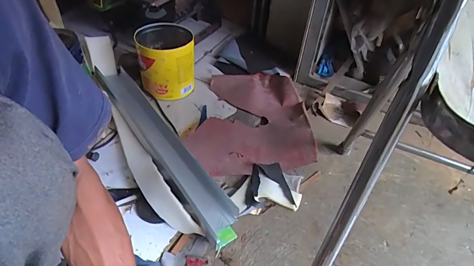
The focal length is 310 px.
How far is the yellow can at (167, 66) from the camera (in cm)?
84.5
